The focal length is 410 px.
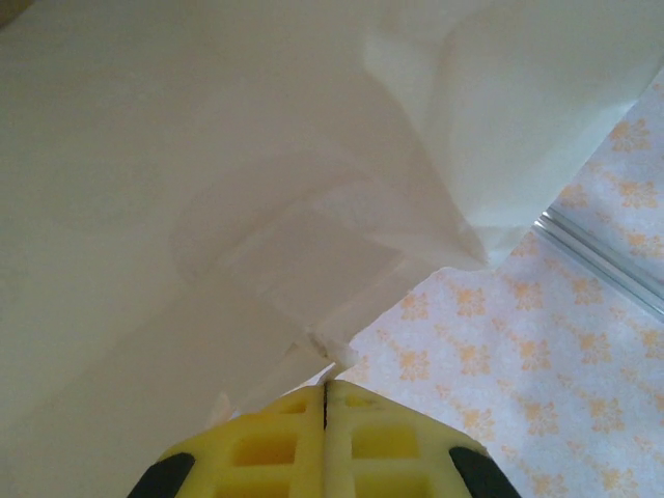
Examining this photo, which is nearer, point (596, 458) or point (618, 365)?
point (596, 458)

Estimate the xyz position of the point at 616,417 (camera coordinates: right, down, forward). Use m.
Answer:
(0.426, 0.246, 0.594)

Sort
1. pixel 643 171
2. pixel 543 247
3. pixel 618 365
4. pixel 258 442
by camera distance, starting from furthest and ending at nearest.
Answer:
pixel 543 247 → pixel 618 365 → pixel 643 171 → pixel 258 442

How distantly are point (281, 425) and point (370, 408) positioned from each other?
1.7cm

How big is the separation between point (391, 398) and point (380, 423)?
59.6 centimetres

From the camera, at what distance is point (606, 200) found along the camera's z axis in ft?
1.970

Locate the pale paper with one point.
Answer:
[209,187]

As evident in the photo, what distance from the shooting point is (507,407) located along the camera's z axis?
0.609 meters

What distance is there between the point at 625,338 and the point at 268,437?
2.445ft

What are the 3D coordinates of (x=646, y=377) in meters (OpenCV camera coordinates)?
(0.484, 0.192, 0.611)

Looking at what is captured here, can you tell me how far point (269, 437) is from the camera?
0.072 metres

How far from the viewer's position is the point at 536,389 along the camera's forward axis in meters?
0.616

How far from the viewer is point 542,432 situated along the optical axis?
1.947 feet

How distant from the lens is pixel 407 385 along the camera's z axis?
63.1 centimetres

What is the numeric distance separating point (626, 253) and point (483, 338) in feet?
0.855

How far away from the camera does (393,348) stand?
0.654 meters

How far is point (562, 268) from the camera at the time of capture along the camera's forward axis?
68.3 cm

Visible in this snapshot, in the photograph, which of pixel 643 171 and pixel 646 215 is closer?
pixel 643 171
